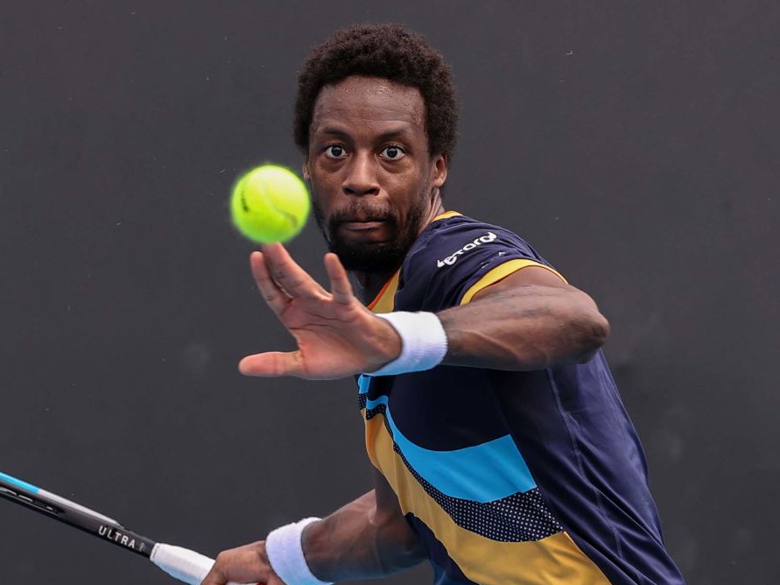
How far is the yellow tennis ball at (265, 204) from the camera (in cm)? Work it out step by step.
Endpoints: (229, 204), (311, 204)
Physical size ≈ 9.9 cm
Size in the image = 311 - 229 = 82 px
Focal length ≈ 9150 px
Depth = focal length * physical size / size in the image = 9150 * 9.9 / 82 = 1104.7 cm
